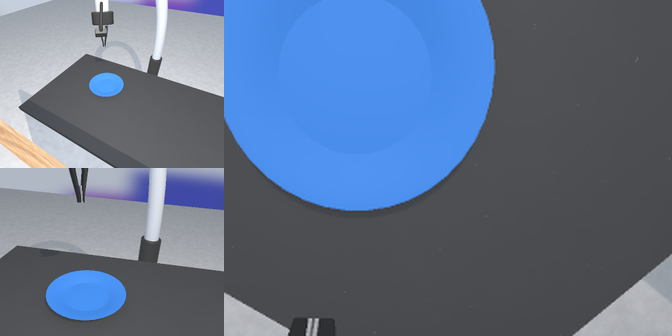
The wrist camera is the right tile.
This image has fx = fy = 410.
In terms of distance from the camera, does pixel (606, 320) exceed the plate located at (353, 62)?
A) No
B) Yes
B
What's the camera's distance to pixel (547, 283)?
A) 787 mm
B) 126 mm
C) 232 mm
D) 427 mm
D
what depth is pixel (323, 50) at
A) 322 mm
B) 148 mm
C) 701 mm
A
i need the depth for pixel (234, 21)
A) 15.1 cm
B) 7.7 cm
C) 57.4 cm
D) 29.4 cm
D
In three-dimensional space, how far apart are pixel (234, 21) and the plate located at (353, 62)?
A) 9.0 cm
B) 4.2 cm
A
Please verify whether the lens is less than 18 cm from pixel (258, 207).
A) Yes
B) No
B
